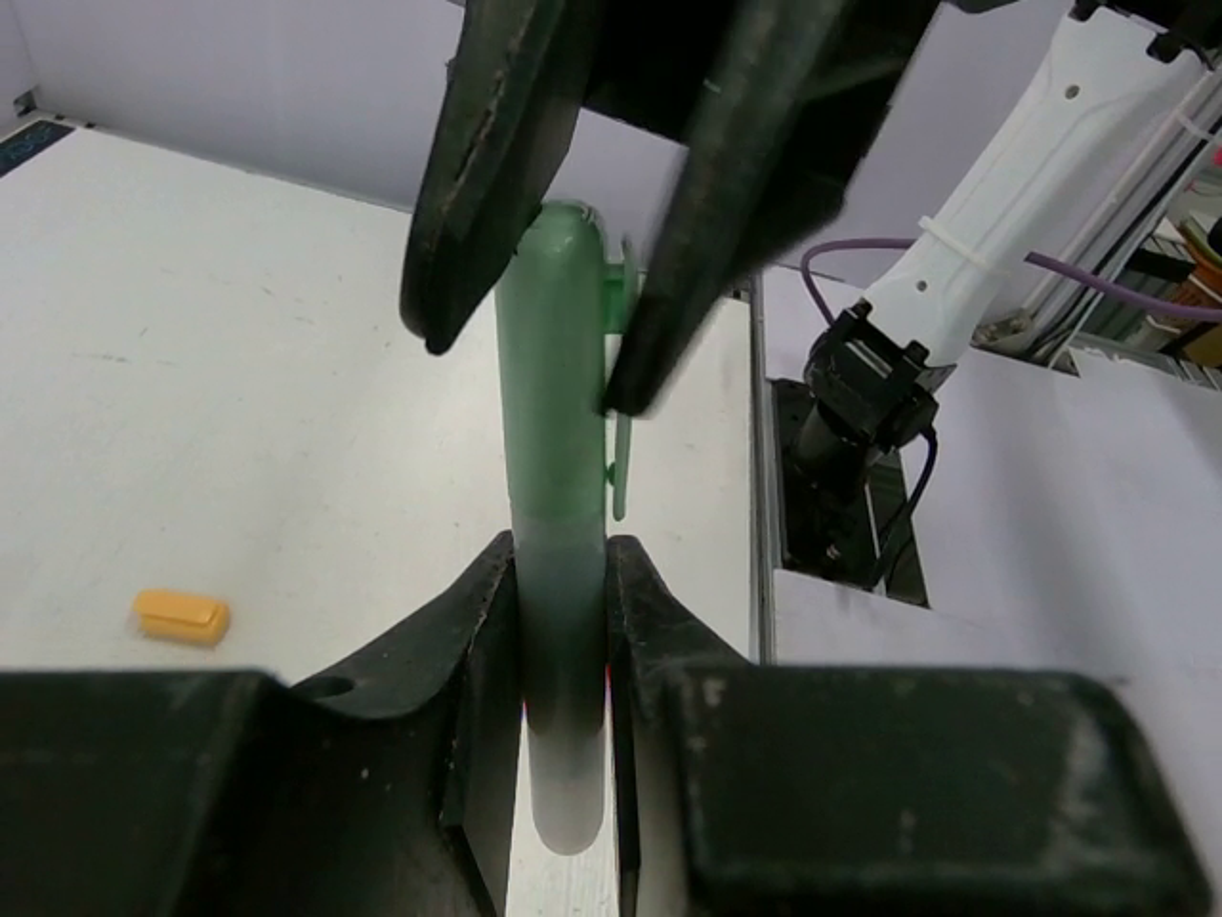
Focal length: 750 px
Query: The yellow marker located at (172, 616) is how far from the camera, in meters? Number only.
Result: 0.393
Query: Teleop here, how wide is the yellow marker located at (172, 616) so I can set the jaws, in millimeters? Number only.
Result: 24
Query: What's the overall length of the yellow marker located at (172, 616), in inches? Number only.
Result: 1.8
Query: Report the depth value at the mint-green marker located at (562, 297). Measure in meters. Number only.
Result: 0.092
